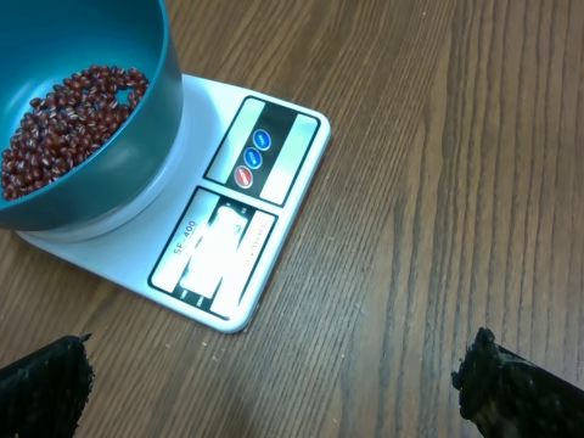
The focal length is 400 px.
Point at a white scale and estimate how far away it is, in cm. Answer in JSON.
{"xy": [186, 245], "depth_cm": 23.6}
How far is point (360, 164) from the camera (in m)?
0.262
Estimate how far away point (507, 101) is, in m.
0.263
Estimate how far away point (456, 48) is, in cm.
28.7
